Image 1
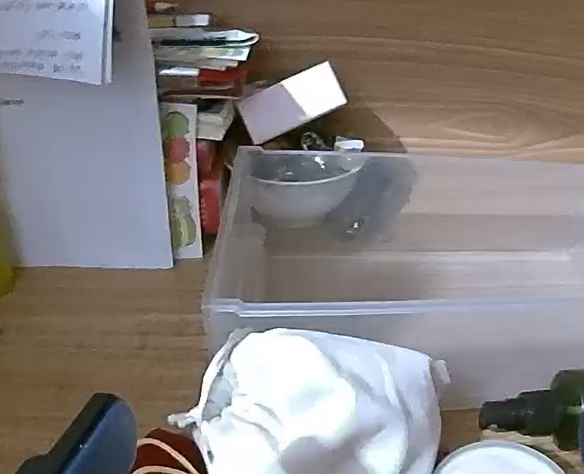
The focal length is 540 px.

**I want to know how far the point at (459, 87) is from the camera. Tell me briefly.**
It's roughly 17.8 in from the lens.

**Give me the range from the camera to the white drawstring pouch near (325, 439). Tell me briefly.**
About 6.6 in from the camera.

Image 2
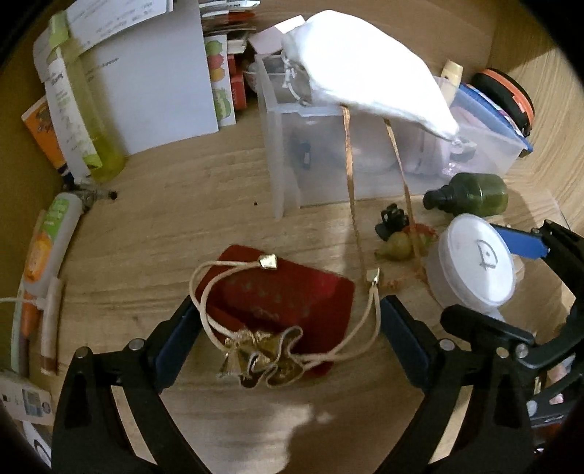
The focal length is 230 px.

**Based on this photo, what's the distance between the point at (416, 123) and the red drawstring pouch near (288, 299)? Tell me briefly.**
Roughly 4.0 in in a straight line.

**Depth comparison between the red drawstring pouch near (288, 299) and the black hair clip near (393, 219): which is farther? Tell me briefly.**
The black hair clip sits farther back.

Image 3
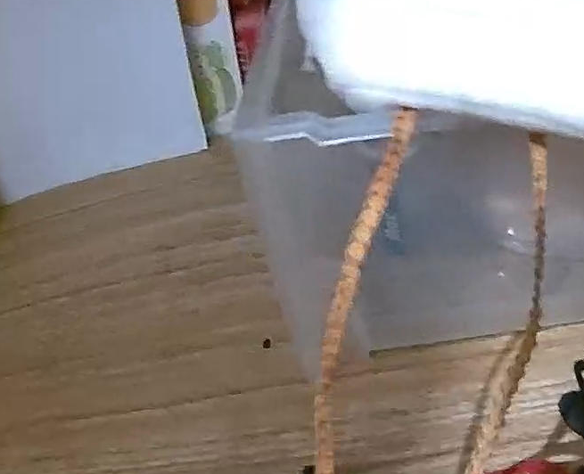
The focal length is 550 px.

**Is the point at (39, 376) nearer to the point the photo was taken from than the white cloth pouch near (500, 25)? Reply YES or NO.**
NO

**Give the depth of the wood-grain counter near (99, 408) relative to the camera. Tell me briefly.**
6.1 in or so.

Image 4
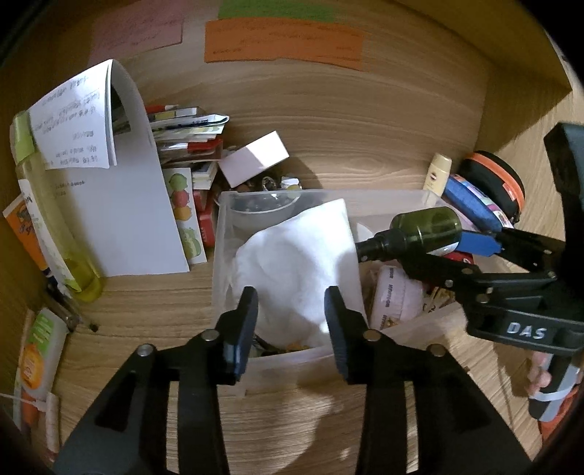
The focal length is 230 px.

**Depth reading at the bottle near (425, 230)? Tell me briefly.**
It's about 5.5 in away.

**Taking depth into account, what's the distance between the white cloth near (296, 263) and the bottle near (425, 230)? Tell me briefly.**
Roughly 3.7 in.

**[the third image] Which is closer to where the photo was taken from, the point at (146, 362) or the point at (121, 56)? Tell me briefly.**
The point at (146, 362), I think.

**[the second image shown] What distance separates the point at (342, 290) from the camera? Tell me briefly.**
I'd say 4.5 in.

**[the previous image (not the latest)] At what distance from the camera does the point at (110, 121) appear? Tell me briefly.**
It's 9.6 in away.

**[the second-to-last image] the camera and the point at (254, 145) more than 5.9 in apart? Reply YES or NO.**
NO

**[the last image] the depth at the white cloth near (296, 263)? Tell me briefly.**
I'd say 5.5 in.

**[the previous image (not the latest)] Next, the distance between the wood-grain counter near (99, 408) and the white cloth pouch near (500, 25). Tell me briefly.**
5.8 in or so.

